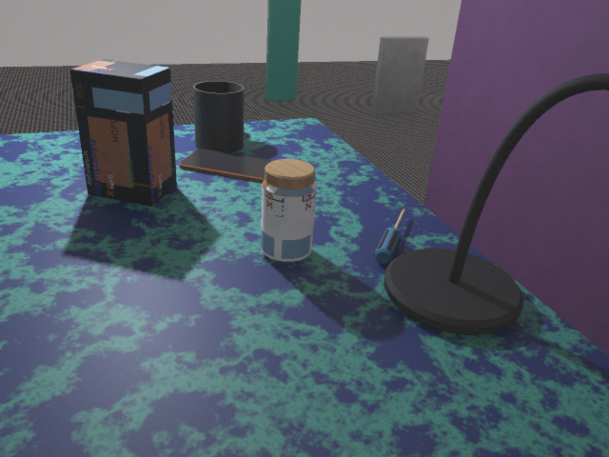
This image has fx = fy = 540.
depth of the mug at pixel [219, 115]:
877 millimetres
straight-line distance the screwdriver at pixel [388, 244] to the phone at pixel [225, 165]:
330 millimetres
distance from camera to the screwdriver at pixel [388, 244]:
626 millimetres
depth order the phone at pixel [225, 165] vs the jar at pixel [287, 209] - farther:
The phone
